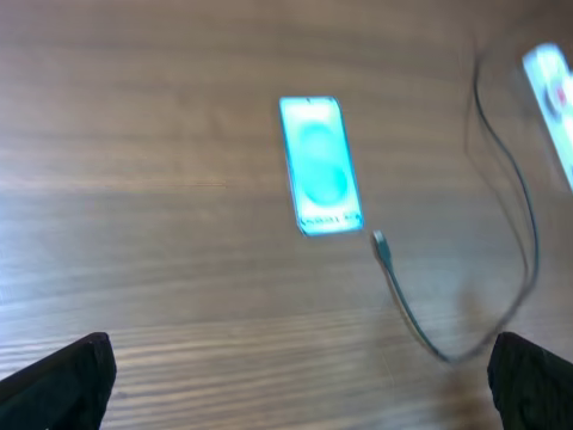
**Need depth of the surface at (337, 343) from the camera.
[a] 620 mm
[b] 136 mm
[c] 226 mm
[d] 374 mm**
d

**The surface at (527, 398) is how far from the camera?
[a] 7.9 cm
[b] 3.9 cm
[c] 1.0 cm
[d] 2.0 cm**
a

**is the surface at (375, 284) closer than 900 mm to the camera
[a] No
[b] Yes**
b

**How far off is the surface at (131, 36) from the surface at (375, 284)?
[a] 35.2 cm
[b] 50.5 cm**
a

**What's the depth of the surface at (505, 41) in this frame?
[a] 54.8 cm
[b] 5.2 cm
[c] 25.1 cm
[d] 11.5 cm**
a

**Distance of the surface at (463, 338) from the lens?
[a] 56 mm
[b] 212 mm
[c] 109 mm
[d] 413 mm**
d

